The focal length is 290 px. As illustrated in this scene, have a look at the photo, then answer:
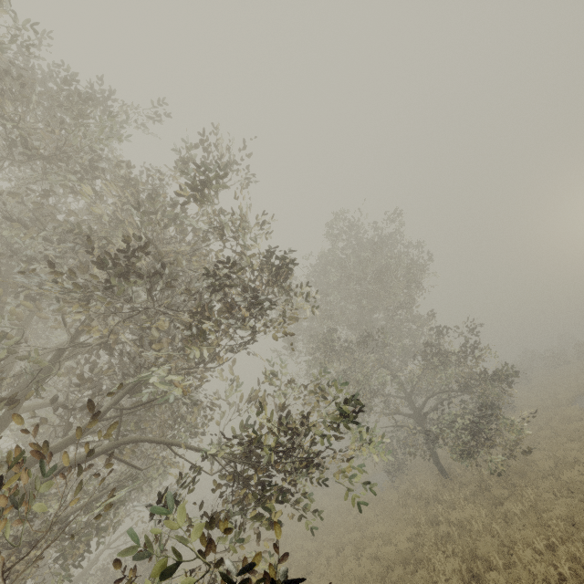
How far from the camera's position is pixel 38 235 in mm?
5461

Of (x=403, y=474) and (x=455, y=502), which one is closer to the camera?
(x=455, y=502)

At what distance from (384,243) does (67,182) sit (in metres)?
16.7

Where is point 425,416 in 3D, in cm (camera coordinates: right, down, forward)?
(685, 638, 1495)

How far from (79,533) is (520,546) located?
428 inches

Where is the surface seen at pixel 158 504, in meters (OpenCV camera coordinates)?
(-1.73, 2.75, 3.78)

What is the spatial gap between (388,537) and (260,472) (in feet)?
34.4

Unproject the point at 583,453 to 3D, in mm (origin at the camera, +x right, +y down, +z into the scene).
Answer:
(11552, 6382, 11570)

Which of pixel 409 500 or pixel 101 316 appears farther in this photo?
pixel 409 500

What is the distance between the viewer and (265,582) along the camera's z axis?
2.51 m

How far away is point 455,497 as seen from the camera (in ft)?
40.3

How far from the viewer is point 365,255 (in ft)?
52.6

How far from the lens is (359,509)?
5.05 metres

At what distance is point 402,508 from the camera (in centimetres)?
1437

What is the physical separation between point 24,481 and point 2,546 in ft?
15.9

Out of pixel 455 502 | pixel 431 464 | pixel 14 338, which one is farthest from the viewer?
pixel 431 464

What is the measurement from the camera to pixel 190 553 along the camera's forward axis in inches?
994

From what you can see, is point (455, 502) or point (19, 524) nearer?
point (19, 524)

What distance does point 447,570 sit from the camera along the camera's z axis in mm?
8297

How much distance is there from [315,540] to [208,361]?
16.0 meters

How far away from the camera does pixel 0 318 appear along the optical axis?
4.87 metres

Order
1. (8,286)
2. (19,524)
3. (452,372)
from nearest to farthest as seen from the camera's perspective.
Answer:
(19,524)
(8,286)
(452,372)

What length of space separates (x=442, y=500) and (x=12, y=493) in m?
16.1
